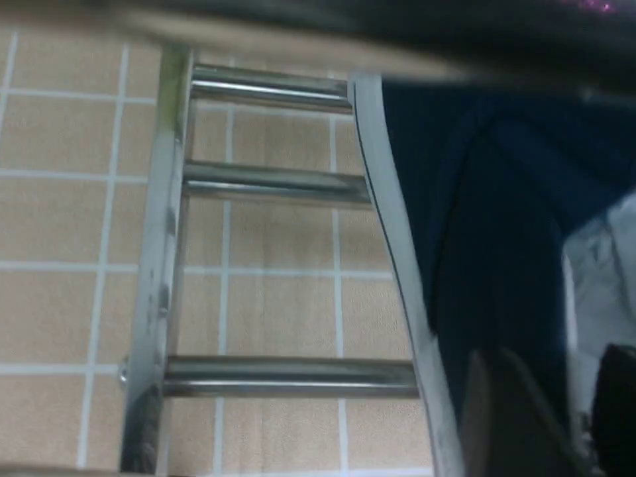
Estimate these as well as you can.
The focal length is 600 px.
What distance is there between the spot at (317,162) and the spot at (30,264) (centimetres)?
Around 13.2 cm, point to point.
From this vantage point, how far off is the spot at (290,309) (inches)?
Its depth is about 10.1 in.
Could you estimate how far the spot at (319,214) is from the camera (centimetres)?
Around 27.7 cm.
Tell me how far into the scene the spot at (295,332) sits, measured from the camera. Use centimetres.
Close to 25.3 cm.
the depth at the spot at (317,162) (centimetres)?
Estimated at 28.7 cm.
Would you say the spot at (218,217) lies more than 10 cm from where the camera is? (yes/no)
yes
